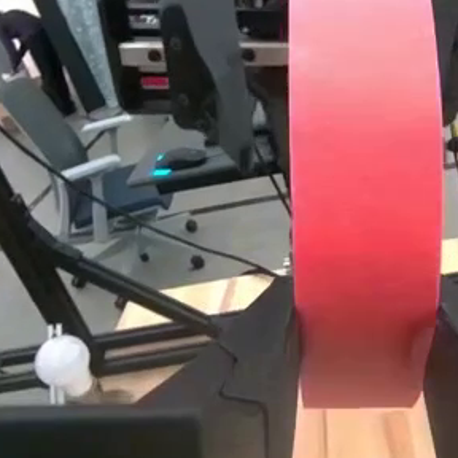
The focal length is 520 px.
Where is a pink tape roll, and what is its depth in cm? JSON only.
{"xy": [366, 120], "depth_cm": 7.9}
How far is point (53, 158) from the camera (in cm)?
204.4
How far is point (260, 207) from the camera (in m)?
2.916
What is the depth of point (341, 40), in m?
0.083
